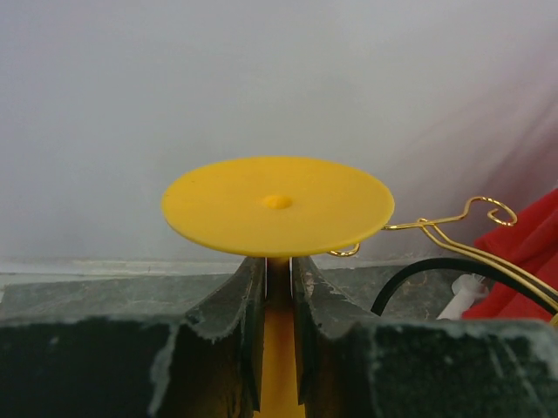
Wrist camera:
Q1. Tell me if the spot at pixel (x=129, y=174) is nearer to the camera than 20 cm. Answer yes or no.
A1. No

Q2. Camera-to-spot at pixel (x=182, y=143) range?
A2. 39.7 cm

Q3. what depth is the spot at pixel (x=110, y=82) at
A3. 33.9 cm

